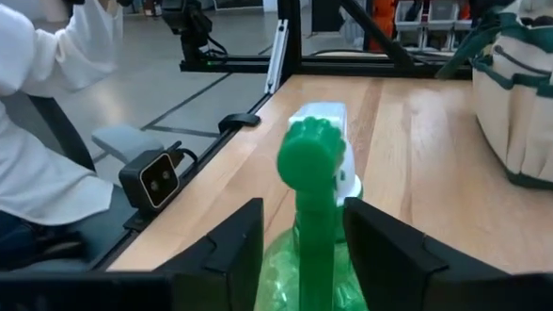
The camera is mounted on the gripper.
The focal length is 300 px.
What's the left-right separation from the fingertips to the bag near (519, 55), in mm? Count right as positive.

+197

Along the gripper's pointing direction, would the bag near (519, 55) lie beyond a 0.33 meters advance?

no

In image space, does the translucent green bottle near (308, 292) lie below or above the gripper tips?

below

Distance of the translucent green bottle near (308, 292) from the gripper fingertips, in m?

0.028

